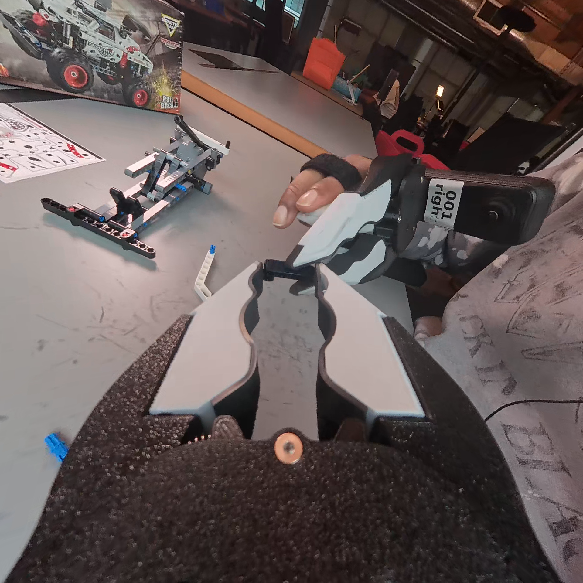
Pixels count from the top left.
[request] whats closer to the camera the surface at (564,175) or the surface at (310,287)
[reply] the surface at (310,287)
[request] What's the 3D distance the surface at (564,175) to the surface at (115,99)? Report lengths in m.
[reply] 0.626 m
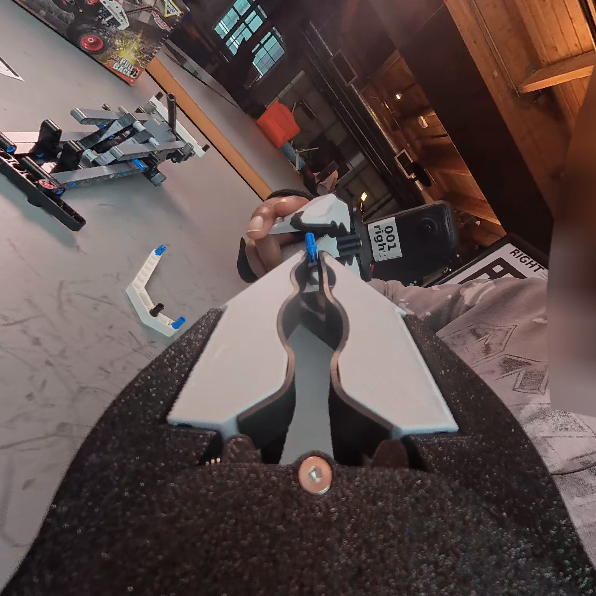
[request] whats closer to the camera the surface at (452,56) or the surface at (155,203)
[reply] the surface at (155,203)
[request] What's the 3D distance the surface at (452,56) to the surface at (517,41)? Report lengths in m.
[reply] 0.656 m
